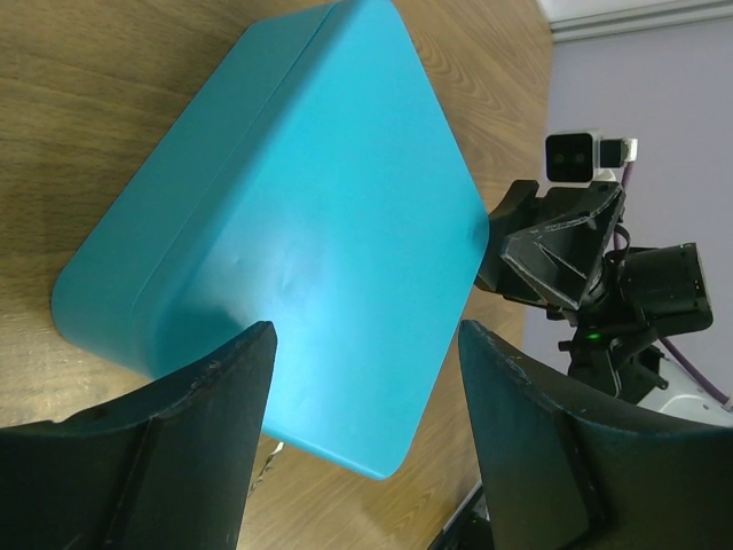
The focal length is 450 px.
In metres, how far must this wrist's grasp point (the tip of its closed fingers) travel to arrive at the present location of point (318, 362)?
0.043

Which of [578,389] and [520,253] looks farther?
[520,253]

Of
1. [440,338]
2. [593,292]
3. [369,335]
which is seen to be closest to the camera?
[369,335]

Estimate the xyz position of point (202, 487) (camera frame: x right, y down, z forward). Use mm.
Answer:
(-34, 43, 90)

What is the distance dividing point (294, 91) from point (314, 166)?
0.028 metres

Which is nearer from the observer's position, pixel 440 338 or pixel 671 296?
pixel 440 338

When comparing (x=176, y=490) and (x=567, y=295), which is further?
(x=567, y=295)

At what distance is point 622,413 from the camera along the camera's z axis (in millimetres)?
75

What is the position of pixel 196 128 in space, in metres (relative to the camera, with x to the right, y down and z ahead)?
(-0.069, -0.058, 0.180)

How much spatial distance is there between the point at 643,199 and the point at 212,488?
2.690 feet

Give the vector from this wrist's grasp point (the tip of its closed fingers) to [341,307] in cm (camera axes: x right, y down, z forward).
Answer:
(-1.0, -0.3, 4.2)

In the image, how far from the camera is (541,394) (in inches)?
3.41

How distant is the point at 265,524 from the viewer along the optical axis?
0.897 ft

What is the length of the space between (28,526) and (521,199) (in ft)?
1.127

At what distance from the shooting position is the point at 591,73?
0.757 metres

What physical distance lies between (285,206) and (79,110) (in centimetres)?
8.3

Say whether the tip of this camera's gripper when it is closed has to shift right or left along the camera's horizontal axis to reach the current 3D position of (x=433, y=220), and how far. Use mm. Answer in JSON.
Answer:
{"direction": "right", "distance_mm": 37}

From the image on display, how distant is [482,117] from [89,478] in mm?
517

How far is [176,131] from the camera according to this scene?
0.186 metres

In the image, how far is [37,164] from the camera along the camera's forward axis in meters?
0.153

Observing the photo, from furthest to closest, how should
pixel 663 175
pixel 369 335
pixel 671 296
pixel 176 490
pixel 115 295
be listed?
1. pixel 663 175
2. pixel 671 296
3. pixel 369 335
4. pixel 115 295
5. pixel 176 490

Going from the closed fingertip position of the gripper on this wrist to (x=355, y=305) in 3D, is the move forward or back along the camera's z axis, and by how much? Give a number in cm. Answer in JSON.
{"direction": "forward", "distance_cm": 5.1}

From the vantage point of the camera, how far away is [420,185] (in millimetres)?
230

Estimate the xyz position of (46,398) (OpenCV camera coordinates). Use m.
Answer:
(-0.119, 0.046, 0.164)

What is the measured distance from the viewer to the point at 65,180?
161 mm

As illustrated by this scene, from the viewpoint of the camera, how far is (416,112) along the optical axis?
8.59 inches

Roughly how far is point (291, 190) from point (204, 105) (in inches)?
2.50
